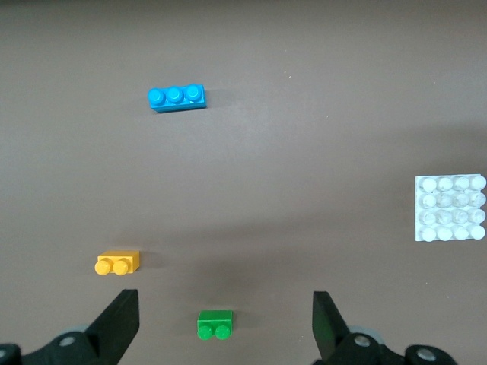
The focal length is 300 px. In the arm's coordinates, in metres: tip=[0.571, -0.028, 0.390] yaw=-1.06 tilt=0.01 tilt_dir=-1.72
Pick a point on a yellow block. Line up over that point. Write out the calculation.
Yellow block: at (119, 263)
Spot straight below the gripper: (238, 198)
Gap right in the image: about -0.210 m
Gap up in the image: about -0.100 m
Image right, in the arm's axes = (cos(yaw), sin(yaw)) = (cos(-1.06), sin(-1.06)) = (0.489, -0.872)
Image up, in the arm's axes = (-sin(yaw), cos(yaw)) = (0.872, 0.489)
Move = gap right * image right + gap up * image up = -0.210 * (0.489, -0.872) + (-0.100) * (0.872, 0.489) = (-0.190, 0.134) m
Goal = tip + move = (0.571, -0.028) + (-0.190, 0.134) = (0.381, 0.106) m
Distance to move = sqrt((-0.190)^2 + 0.134^2) = 0.232 m
Lined up already (within 0.02 m)? 0.232 >= 0.02, so no
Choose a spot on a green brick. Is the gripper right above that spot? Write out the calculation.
Green brick: at (215, 325)
Spot straight below the gripper: (238, 198)
Gap right in the image: about -0.047 m
Gap up in the image: about -0.223 m
Image right, in the arm's axes = (cos(yaw), sin(yaw)) = (cos(-1.06), sin(-1.06)) = (0.489, -0.872)
Image up, in the arm's axes = (-sin(yaw), cos(yaw)) = (0.872, 0.489)
Move = gap right * image right + gap up * image up = -0.047 * (0.489, -0.872) + (-0.223) * (0.872, 0.489) = (-0.217, -0.068) m
Goal = tip + move = (0.571, -0.028) + (-0.217, -0.068) = (0.354, -0.096) m
Distance to move = sqrt((-0.217)^2 + (-0.068)^2) = 0.227 m
Lined up (within 0.02 m)? 0.227 >= 0.02, so no
